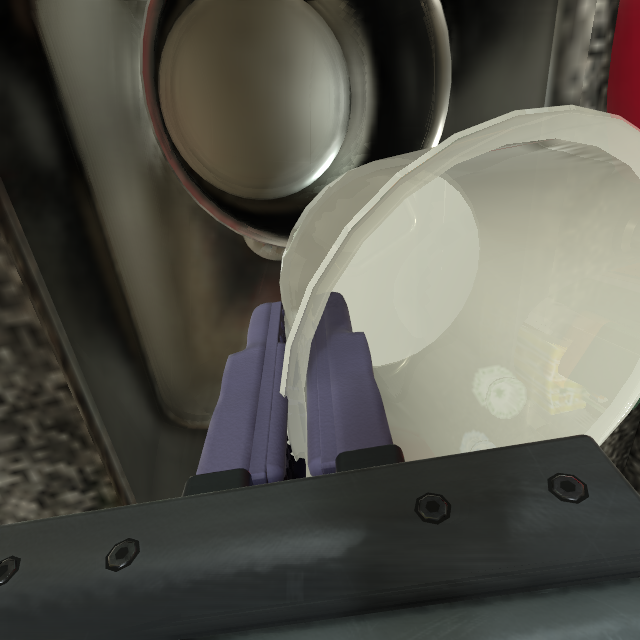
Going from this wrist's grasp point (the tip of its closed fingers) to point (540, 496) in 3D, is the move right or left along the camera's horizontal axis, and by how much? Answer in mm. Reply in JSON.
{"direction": "right", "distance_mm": 34}

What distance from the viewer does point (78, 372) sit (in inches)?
10.76

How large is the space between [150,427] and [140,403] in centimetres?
3.3

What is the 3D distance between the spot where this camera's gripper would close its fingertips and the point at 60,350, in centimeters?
17.6

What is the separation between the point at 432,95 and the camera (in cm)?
28.0

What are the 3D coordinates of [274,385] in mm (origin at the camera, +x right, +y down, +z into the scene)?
(-11, 16, 106)

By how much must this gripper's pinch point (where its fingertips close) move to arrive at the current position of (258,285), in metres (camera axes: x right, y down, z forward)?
(-0.061, -0.041, 0.310)

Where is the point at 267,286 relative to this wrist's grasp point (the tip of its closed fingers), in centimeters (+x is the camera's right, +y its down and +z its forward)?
(-5.1, -4.0, 31.4)

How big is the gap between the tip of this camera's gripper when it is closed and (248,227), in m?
0.14

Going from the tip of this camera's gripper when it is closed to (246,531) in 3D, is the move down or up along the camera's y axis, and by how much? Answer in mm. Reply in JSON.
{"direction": "down", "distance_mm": 25}

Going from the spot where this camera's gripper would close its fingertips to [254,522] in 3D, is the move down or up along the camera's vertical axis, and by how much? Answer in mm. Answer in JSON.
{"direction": "down", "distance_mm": 24}

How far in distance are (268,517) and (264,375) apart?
51mm

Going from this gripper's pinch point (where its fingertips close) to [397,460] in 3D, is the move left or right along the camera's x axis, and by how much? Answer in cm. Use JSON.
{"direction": "right", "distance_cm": 1.9}

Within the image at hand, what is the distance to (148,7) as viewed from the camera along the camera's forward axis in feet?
0.68

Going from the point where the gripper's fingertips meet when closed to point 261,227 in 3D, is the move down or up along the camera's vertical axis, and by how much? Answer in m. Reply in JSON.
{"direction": "up", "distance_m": 0.066}

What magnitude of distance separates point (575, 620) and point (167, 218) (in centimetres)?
42.0

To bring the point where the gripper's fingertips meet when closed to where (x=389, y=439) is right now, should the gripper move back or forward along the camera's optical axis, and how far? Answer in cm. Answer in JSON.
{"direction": "back", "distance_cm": 7.0}

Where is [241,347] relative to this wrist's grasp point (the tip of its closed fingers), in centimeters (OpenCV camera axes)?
(-8.3, 2.7, 33.5)

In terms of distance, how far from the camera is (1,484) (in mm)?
263

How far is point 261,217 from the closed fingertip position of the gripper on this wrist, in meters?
0.20
